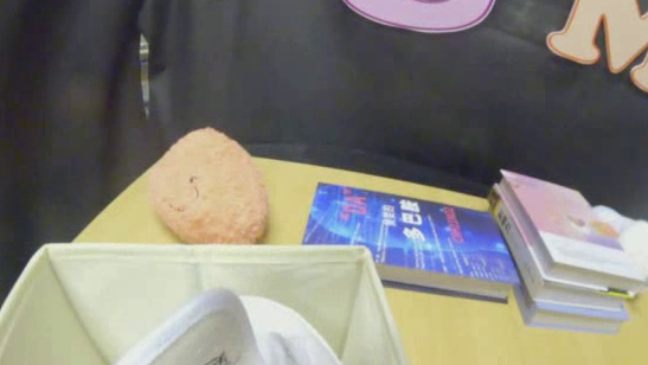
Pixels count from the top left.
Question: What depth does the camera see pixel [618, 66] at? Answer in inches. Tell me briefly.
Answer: Around 22.5 inches.

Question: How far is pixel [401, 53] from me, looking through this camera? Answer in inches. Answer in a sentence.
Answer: Pixel [401, 53] sits about 26.0 inches away.

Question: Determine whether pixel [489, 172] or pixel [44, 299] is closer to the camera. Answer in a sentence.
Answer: Pixel [44, 299] is closer to the camera.

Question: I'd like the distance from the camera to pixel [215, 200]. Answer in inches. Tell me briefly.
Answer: Estimated at 15.7 inches.

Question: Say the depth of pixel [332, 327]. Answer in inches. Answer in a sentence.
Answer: It's roughly 8.9 inches from the lens.

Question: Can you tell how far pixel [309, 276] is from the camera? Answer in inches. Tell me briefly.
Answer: Estimated at 8.3 inches.

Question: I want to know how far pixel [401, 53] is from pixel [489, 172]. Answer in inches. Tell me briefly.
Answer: Close to 12.6 inches.

